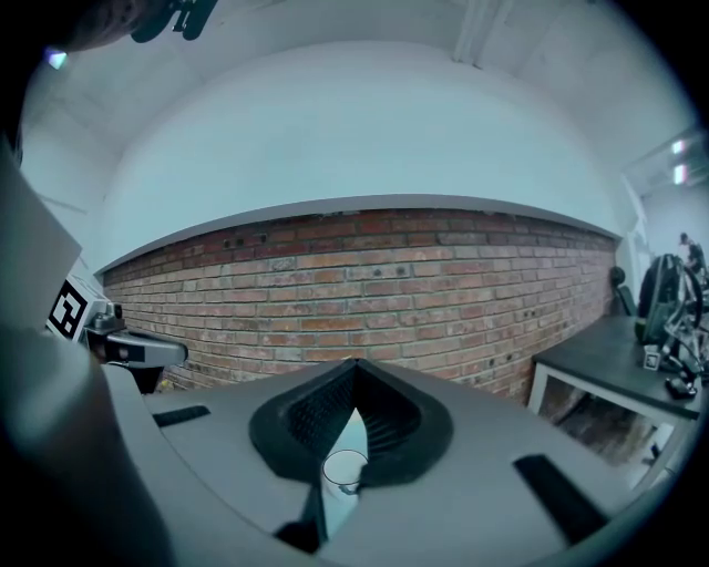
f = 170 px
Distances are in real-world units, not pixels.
The distance of point (478,269) from point (458,188) is about 32.3 cm.
The segment joining point (404,145) and point (366,318) has a length of 63.4 cm.
Point (404,145) and point (478,269) differ in depth, and the closer of them is point (404,145).
The estimated depth of point (366,318) from the camera is 58.4 cm.
Relative to the camera, point (432,368) sits at a depth of 56.0 cm.
